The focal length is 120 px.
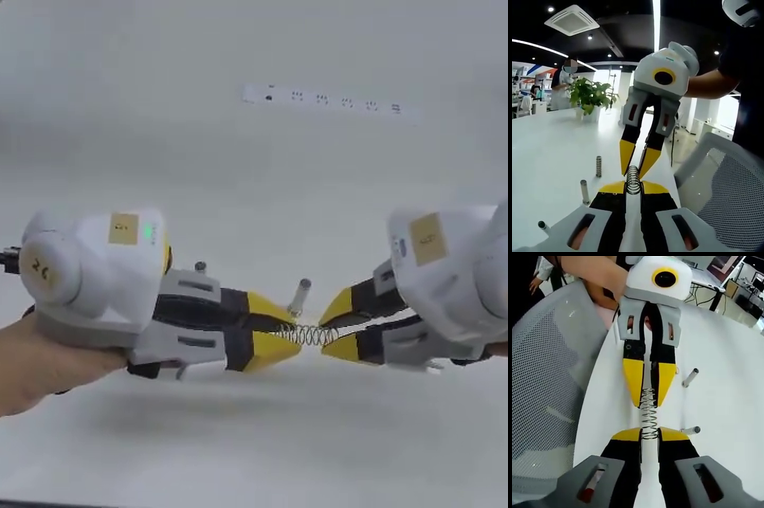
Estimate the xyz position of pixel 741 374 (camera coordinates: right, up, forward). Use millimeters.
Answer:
(320, 18, 284)

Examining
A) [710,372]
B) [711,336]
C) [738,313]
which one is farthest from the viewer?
[738,313]

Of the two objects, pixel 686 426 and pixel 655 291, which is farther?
pixel 686 426

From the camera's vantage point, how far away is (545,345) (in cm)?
16.9

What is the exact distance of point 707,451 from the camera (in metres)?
0.189

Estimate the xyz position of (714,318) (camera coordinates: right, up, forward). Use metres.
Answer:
(0.345, 0.288, 0.426)

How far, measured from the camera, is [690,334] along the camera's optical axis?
1.124 ft

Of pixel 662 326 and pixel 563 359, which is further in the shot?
pixel 563 359

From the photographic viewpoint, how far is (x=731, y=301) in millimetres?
2651

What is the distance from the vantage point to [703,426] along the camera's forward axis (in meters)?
0.214

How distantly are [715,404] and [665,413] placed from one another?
0.122 metres

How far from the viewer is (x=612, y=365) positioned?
269mm

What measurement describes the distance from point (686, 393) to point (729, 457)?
18.7 centimetres

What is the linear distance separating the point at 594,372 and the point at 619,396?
0.263ft

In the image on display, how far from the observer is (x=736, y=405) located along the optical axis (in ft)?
0.774

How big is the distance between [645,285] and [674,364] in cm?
9.5

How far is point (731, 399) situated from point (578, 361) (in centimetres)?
37.6

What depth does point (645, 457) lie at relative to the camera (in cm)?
18.6

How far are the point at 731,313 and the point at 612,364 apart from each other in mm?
3362

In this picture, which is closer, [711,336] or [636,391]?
[636,391]

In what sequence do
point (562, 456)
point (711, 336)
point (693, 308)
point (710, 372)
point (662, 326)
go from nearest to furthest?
point (662, 326) → point (562, 456) → point (710, 372) → point (711, 336) → point (693, 308)

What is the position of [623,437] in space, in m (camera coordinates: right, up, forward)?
(-0.012, -0.044, 0.090)

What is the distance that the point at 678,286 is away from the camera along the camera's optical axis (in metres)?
0.099
